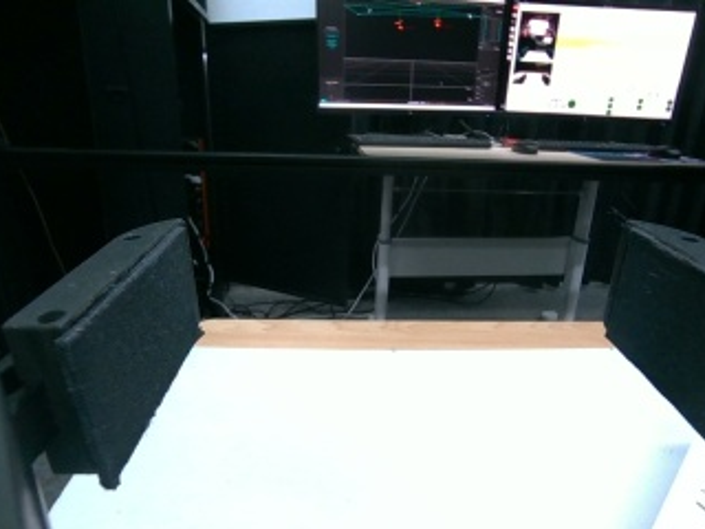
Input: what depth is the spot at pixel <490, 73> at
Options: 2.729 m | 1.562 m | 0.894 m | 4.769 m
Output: 1.562 m
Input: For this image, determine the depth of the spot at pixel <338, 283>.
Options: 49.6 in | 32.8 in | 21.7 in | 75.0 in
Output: 75.0 in
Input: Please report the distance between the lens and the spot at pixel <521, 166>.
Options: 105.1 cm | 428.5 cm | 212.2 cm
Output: 105.1 cm
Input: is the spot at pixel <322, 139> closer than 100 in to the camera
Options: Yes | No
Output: Yes
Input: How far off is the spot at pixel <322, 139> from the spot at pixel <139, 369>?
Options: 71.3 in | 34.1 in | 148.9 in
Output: 71.3 in
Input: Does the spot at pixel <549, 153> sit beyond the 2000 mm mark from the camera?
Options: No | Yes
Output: No
